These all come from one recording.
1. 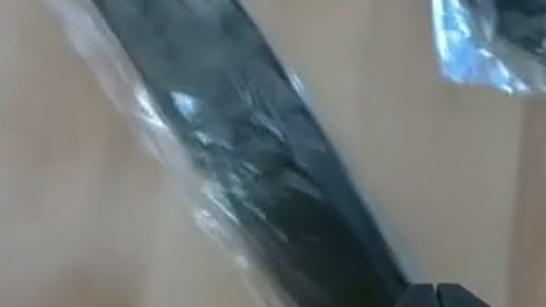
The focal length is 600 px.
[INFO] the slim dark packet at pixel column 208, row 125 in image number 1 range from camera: 14.8cm
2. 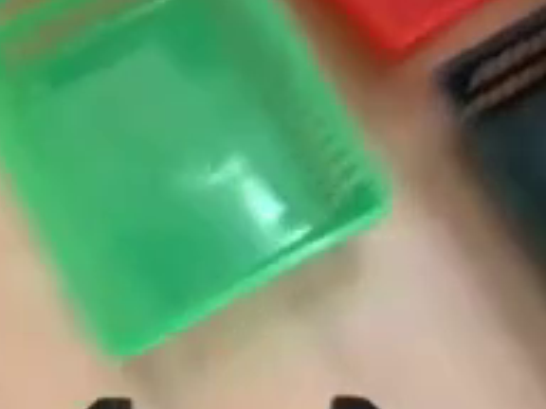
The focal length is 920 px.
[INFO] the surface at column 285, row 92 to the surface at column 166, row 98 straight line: 5.7cm
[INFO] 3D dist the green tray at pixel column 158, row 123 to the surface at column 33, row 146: 5.3cm
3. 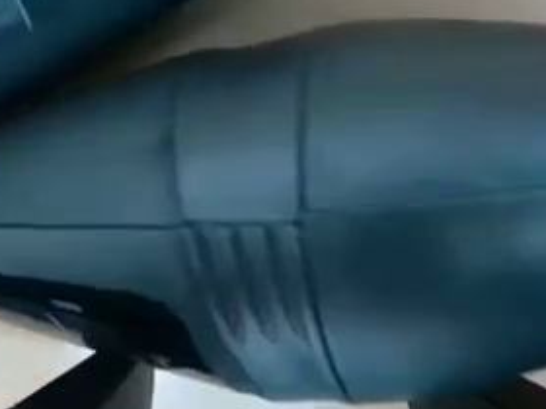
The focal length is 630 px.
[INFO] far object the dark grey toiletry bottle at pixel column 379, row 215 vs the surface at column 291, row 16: the surface at column 291, row 16
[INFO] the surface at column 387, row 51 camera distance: 6.8cm
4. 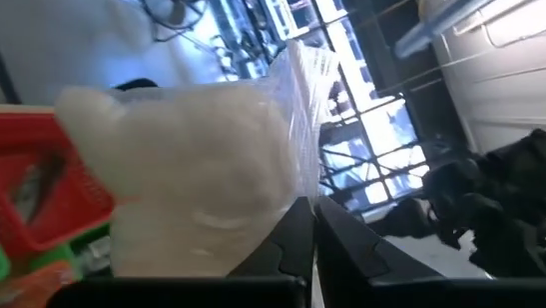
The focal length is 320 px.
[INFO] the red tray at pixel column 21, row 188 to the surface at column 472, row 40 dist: 427.7cm
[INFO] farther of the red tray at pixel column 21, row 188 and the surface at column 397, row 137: the surface at column 397, row 137
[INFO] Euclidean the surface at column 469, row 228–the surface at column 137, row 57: 260.0cm
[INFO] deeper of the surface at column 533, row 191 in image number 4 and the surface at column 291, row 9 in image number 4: the surface at column 291, row 9 in image number 4
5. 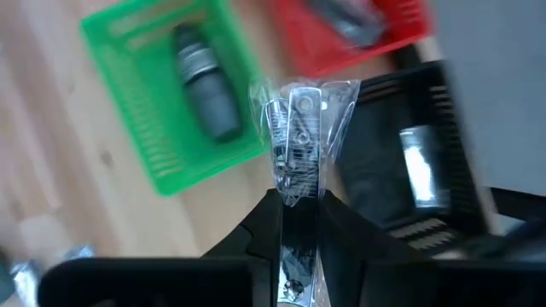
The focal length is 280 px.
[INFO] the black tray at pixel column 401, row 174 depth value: 27.6cm
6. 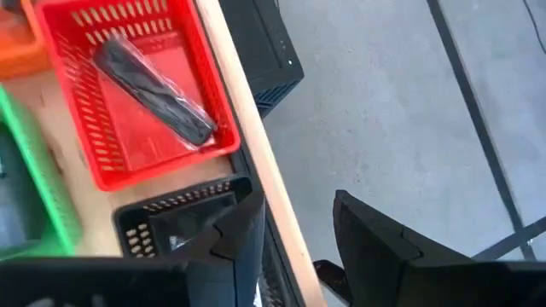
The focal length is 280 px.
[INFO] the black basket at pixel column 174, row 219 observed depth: 26.3cm
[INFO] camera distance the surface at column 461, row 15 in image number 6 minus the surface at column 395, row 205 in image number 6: 22.6cm
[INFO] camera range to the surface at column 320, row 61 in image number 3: 6.8cm
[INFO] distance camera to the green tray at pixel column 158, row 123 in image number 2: 38.6cm
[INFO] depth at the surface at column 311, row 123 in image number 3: 6.5cm
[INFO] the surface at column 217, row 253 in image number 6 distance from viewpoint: 5.9cm
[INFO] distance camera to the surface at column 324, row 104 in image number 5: 9.8cm
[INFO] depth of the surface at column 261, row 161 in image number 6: 29.1cm
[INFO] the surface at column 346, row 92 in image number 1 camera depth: 15.1cm
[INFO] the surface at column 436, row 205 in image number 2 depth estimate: 38.2cm
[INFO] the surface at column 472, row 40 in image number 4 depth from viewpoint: 352.5cm
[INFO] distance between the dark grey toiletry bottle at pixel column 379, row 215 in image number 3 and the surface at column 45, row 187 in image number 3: 3.7cm
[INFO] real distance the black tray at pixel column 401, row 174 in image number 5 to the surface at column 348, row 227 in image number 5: 22.9cm
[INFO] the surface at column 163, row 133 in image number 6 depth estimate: 26.8cm
